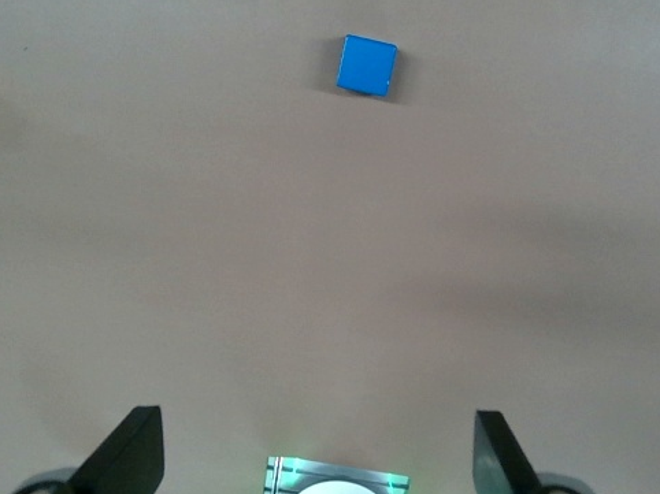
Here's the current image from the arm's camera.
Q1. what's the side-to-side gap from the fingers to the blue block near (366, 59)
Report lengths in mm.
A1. That's 21 mm right.

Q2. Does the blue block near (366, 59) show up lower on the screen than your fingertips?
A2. No.

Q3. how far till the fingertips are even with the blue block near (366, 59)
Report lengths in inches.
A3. 14.4 in from the fingertips.

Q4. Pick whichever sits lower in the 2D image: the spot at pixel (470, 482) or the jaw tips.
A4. The spot at pixel (470, 482) is lower in the 2D image.

